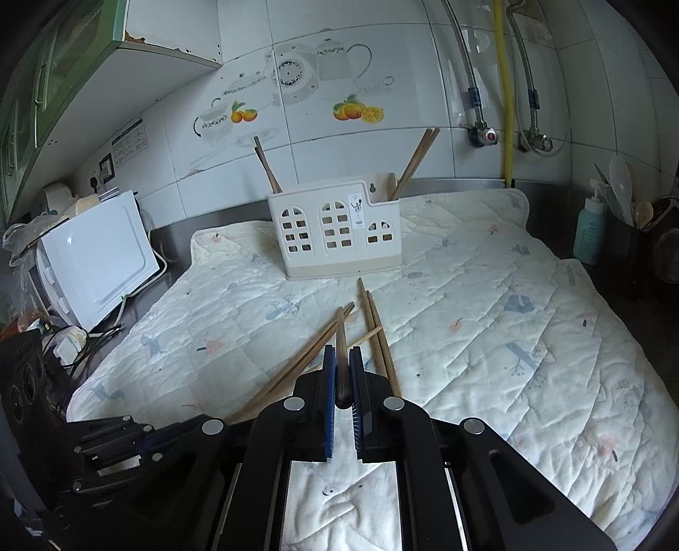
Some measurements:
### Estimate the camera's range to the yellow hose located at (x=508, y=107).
Approx. 0.342 m.

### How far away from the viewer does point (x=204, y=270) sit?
Approx. 0.537 m.

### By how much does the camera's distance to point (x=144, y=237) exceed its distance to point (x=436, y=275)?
Approx. 0.179 m.

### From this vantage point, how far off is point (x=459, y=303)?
Approx. 0.297 m.

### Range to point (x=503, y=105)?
Approx. 0.357 m.

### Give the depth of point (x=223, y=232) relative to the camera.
Approx. 0.563 m.

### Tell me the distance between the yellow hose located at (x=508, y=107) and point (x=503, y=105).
Approx. 0.024 m.

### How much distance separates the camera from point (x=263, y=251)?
Approx. 0.557 m.

